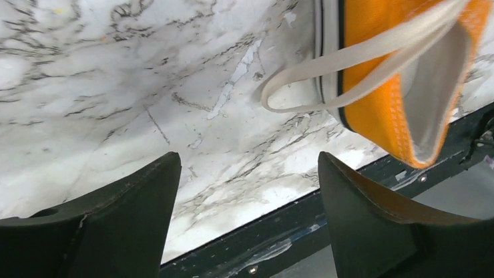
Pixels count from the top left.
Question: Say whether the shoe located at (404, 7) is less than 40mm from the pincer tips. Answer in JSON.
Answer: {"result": false}

